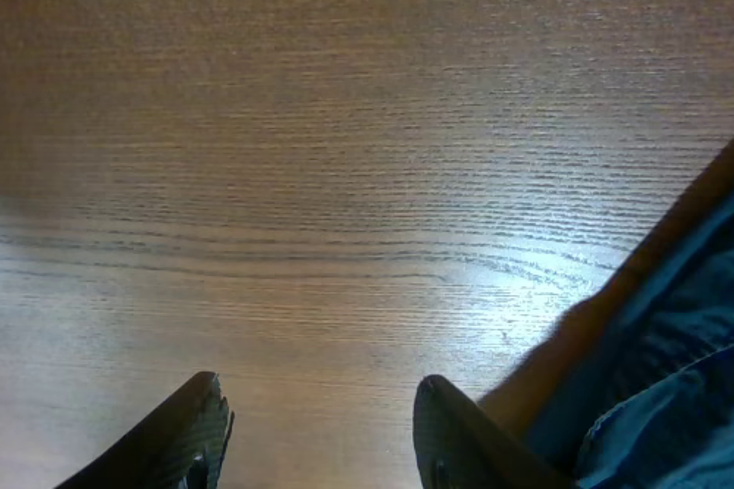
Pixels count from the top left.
Relative to the jaws, the side-to-side position of the navy garment seen at (x=671, y=403) is 153 millimetres to the right.
Measured from the camera, the navy garment seen at (x=671, y=403) is 204 millimetres away.
